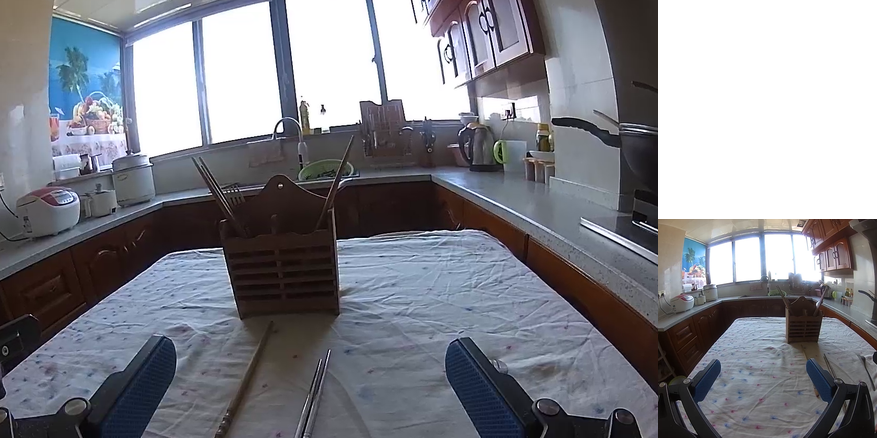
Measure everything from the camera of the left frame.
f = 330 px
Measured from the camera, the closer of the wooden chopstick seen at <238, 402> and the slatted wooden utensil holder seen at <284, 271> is the wooden chopstick.
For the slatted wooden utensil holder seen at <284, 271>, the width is 15 cm.
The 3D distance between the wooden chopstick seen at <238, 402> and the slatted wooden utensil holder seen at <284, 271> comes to 19 cm.
